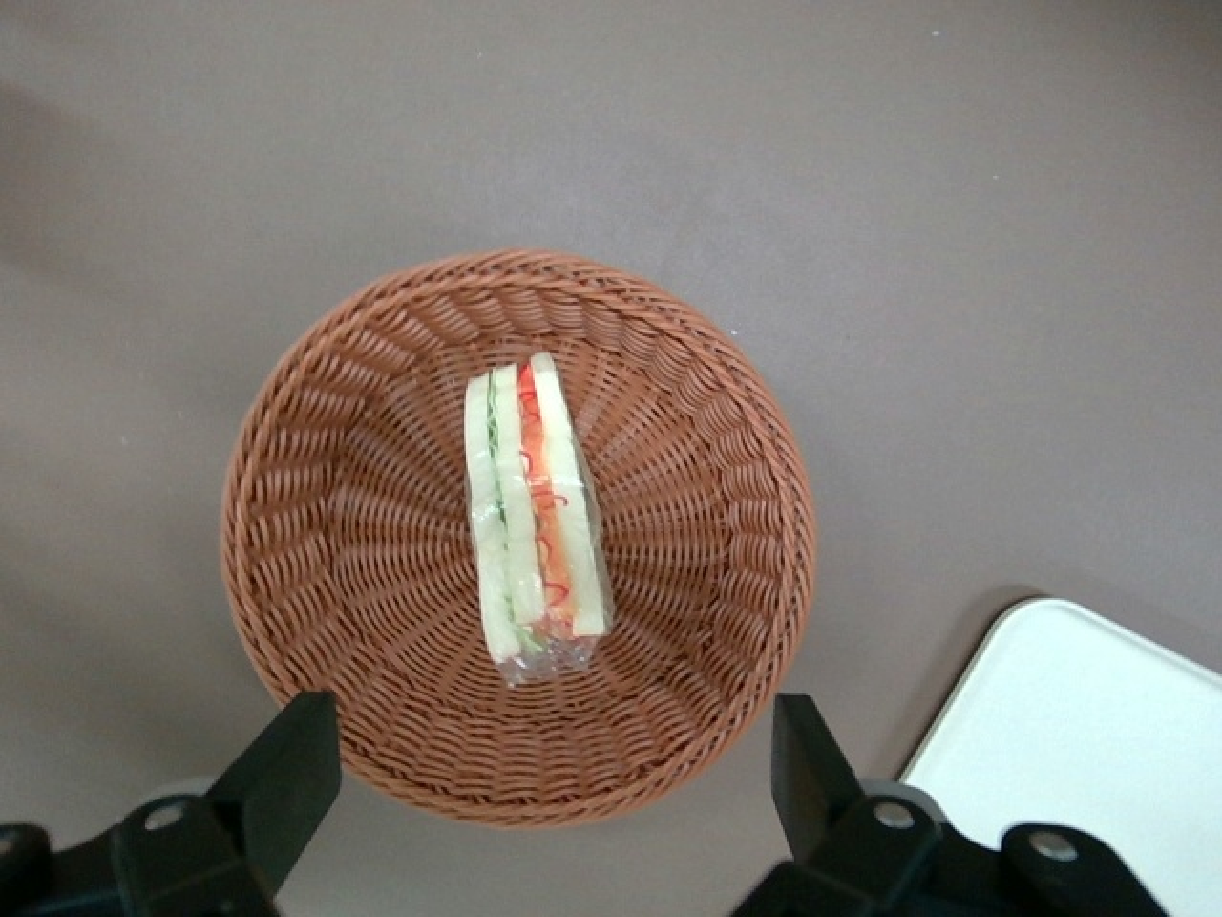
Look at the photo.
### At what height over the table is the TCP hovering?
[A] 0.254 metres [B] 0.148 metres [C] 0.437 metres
A

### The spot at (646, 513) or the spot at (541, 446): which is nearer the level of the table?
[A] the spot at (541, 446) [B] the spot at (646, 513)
B

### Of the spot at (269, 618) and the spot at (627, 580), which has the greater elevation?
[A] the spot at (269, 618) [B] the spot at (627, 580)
A

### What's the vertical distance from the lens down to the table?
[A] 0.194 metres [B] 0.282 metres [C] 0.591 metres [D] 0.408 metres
D

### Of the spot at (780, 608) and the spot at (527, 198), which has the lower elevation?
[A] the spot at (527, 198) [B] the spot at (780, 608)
A

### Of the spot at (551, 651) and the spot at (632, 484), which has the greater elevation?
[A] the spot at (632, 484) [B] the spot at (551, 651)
B

